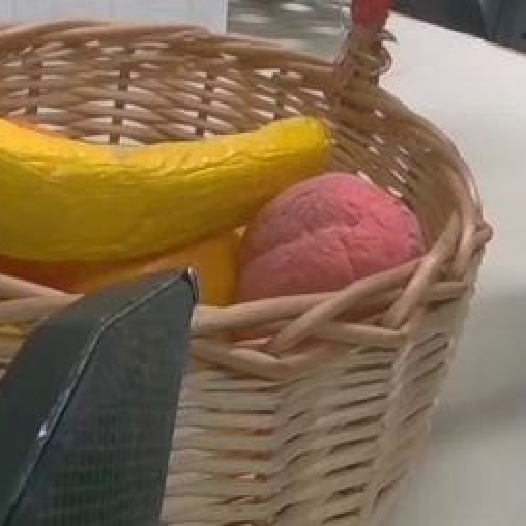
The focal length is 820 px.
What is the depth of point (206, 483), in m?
0.186
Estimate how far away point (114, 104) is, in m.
0.313
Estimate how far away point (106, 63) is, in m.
0.306
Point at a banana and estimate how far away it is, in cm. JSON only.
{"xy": [73, 179], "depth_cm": 21.4}
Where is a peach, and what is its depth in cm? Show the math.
Position in the image: (330, 237)
Edge pixels: (238, 262), (407, 206)
Apparent size = √((407 - 238)² + (262 - 206)²) = 178 px
Actual size ≈ 5.2 cm
Depth = focal length · actual size / apparent size = 820 · 5.2 / 178 = 24.0 cm
